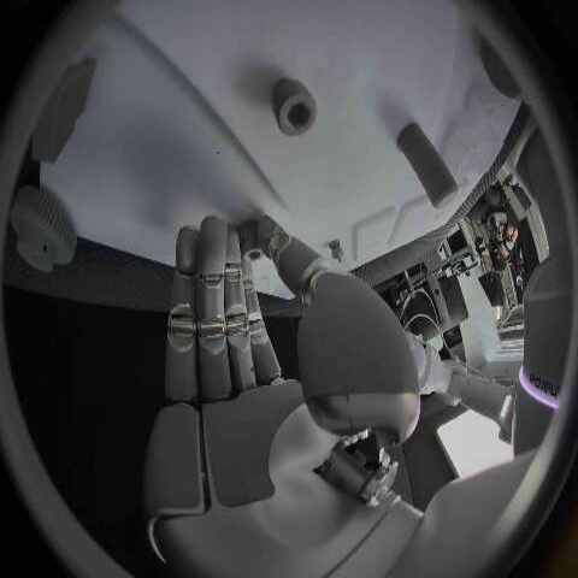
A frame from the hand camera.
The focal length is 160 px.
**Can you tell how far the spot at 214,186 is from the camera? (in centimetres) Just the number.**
8.1

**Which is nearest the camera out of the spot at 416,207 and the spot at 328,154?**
spot at 328,154

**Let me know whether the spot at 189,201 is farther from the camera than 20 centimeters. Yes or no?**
no

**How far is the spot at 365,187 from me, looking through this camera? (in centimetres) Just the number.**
10.1

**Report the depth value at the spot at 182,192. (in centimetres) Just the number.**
7.5

